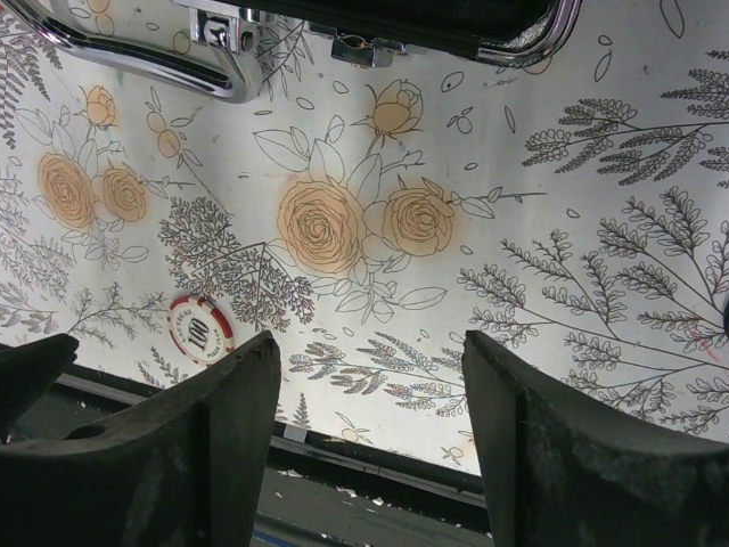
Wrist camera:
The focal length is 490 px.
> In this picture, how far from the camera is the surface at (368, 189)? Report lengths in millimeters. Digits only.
183
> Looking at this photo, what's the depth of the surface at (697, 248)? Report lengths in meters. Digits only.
0.145
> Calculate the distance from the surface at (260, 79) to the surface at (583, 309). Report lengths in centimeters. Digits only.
13.6
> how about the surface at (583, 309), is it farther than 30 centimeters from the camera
No
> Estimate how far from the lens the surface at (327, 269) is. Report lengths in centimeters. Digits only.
20.5
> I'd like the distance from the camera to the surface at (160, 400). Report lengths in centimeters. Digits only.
9.2
